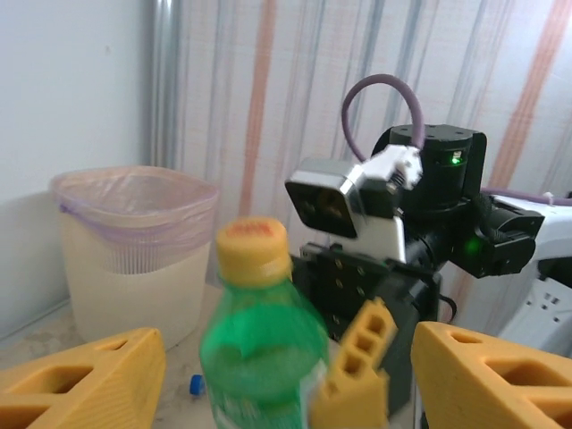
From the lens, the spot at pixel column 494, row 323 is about 73.3 centimetres away.
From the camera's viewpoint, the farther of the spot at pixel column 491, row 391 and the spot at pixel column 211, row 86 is the spot at pixel column 211, row 86.
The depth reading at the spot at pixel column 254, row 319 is 14.4 centimetres.
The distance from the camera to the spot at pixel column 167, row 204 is 75.3 centimetres.
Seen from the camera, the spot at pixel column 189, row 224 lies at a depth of 57.5 centimetres.
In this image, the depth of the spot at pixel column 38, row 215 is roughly 71.8 centimetres.
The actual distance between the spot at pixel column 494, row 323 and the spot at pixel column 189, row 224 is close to 66.2 centimetres.
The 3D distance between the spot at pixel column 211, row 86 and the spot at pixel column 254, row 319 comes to 78.2 centimetres.
